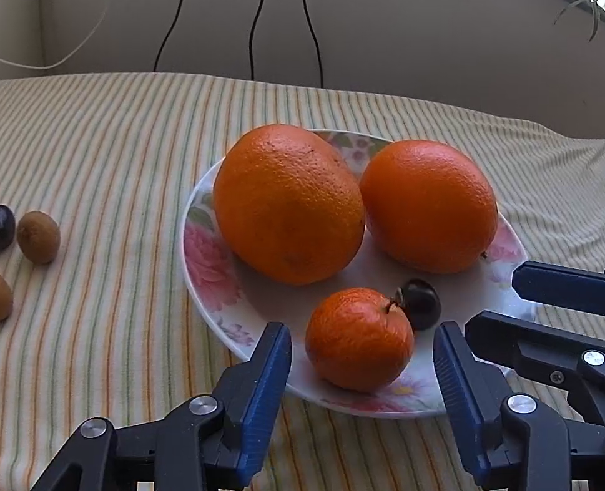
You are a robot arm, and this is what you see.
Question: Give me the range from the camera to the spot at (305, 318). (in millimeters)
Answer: Around 170 mm

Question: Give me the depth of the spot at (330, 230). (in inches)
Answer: Around 5.8 in

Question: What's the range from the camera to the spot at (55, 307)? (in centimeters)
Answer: Around 16.1 cm

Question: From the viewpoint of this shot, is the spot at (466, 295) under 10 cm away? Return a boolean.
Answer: False

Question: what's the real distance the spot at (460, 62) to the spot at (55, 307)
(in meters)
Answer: Around 0.551 m

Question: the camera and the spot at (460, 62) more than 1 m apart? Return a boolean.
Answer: False

